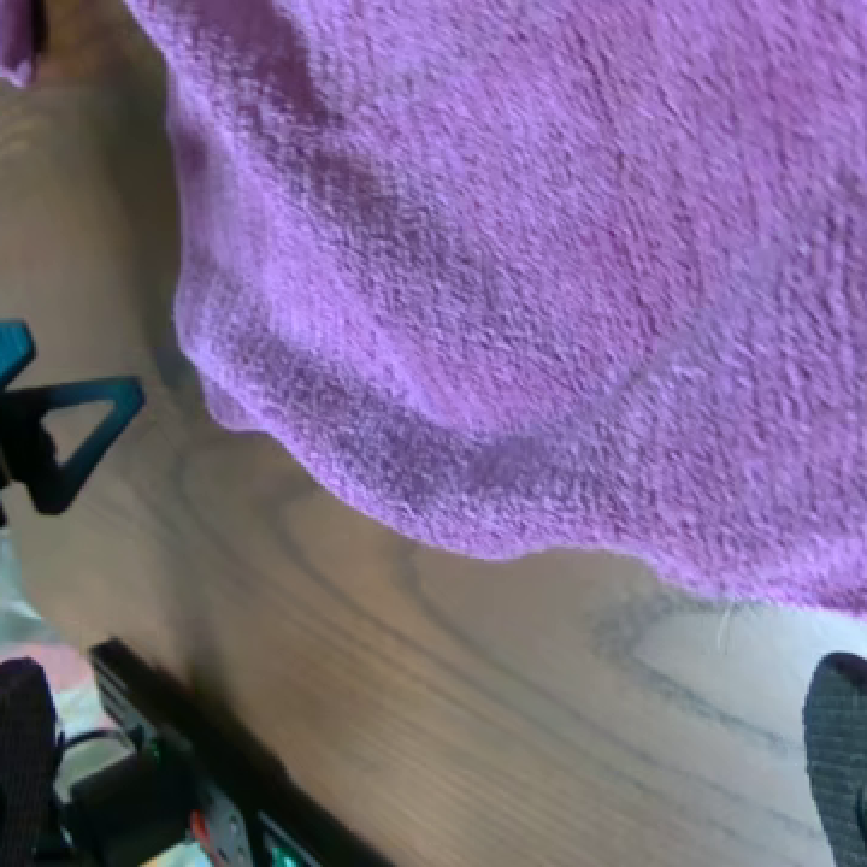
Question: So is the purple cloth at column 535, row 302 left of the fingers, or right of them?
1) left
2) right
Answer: 2) right

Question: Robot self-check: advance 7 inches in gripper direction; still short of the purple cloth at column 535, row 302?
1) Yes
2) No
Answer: 2) No

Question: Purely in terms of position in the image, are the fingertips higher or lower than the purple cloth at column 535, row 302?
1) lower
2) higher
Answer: 1) lower

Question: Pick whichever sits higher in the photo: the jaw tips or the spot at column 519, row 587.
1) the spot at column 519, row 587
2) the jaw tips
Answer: 1) the spot at column 519, row 587

